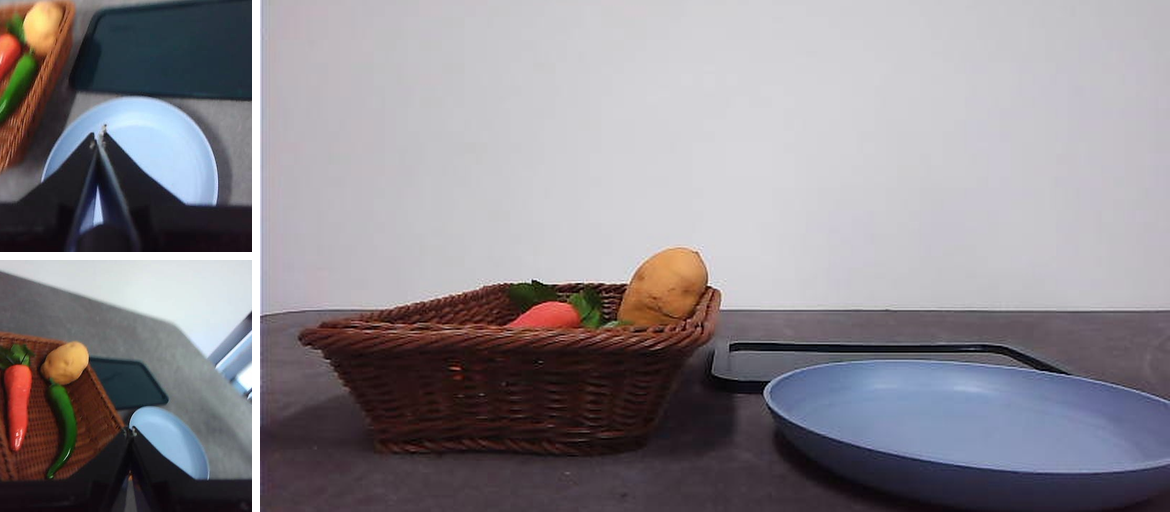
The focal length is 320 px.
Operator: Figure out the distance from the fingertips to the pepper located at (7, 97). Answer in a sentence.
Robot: Distance from the claw tips to the pepper located at (7, 97) is estimated at 35.3cm.
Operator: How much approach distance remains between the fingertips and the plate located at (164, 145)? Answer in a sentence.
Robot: The axial distance from the jaws to the plate located at (164, 145) is 20.4cm.
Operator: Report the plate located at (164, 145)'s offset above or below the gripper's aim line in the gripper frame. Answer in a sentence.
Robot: The vertical component of the plate located at (164, 145)'s offset from the gripper axis, in the wrist image, is 13.4cm down.
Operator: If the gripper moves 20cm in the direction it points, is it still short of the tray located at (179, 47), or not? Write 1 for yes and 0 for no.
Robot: 1
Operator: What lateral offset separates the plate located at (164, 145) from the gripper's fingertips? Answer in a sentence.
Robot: Lining my fingers up with the plate located at (164, 145) takes a sideways move of 7.7cm right.
